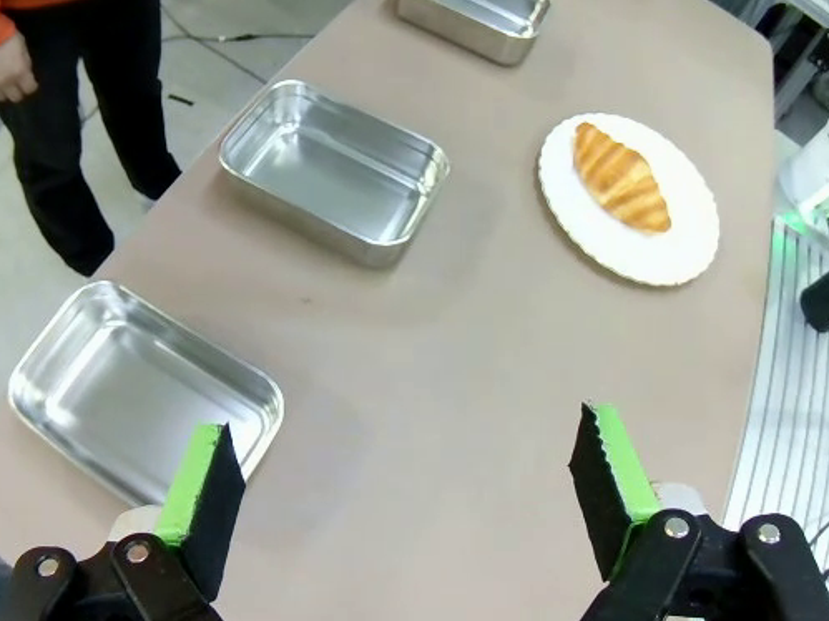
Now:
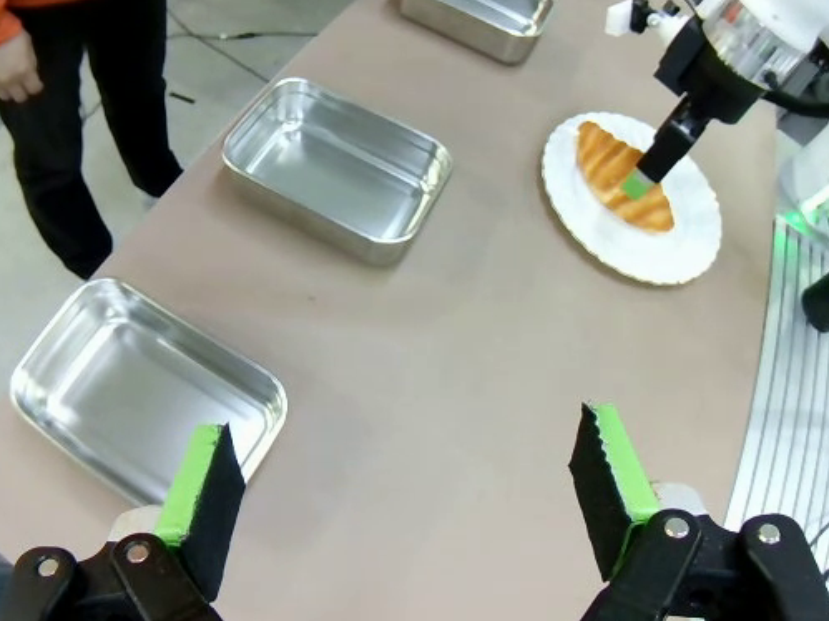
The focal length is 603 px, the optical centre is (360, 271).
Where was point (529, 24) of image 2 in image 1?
[526, 25]
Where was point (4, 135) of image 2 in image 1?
[4, 136]
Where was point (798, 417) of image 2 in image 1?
[796, 417]
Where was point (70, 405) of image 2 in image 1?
[68, 408]
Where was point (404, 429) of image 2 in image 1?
[401, 430]
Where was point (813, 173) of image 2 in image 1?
[811, 173]
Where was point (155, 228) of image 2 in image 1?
[152, 230]
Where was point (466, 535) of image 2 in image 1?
[463, 536]
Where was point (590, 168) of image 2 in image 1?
[587, 169]
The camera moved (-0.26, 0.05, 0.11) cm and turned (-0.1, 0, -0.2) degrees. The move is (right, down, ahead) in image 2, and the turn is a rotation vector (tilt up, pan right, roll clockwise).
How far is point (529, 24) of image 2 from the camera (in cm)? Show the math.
Same point in image 1: (526, 25)
Lens distortion: too large to triangulate
Estimated depth ~ 72.6 cm
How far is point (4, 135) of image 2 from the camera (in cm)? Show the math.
Same point in image 1: (4, 136)
Lens distortion: too large to triangulate
Estimated depth ~ 166.5 cm
